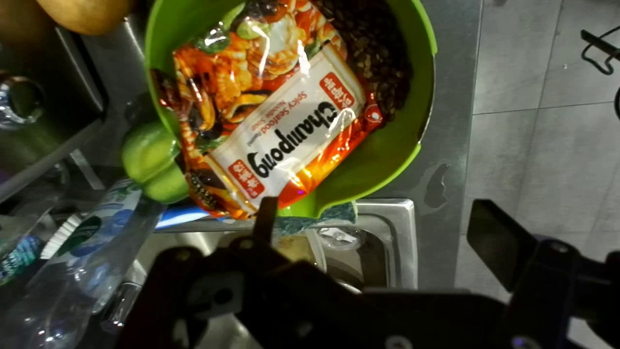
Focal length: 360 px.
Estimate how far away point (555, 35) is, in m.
1.143
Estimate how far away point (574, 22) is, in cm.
111.3
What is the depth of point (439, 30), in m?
0.279
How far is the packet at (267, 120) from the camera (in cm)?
24.8
